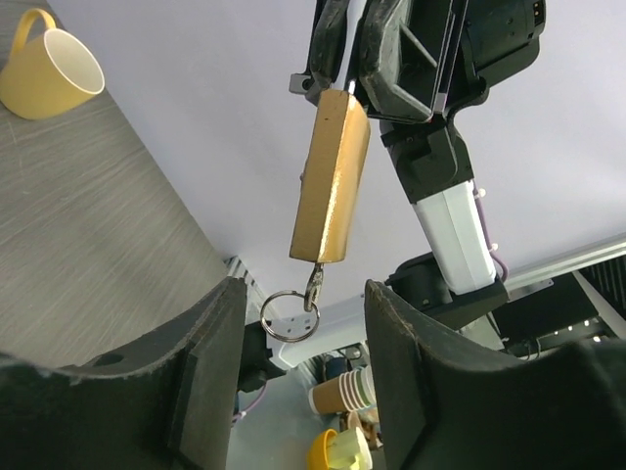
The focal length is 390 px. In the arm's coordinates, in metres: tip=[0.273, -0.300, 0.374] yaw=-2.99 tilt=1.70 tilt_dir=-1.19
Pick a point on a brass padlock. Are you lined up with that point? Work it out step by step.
Brass padlock: at (339, 141)
Going straight down, the gripper lands: left of the picture
Error right in the picture: about -0.048 m (measured parallel to the ground, though from here the point appears right of the landing spot)
Error up in the picture: about -0.007 m
Picture right, in the arm's axes = (cos(yaw), sin(yaw)) = (cos(-2.99), sin(-2.99)) = (-0.989, -0.151)
Picture up, in the arm's axes = (-sin(yaw), cos(yaw)) = (0.151, -0.989)
Move = error right * picture right + error up * picture up = -0.048 * (-0.989, -0.151) + (-0.007) * (0.151, -0.989) = (0.046, 0.014) m
Target = tip + move = (0.273, -0.300) + (0.046, 0.014) = (0.319, -0.286) m
Length of the move = sqrt(0.046^2 + 0.014^2) = 0.048 m
Lined up (within 0.02 m)? 0.048 >= 0.02, so no
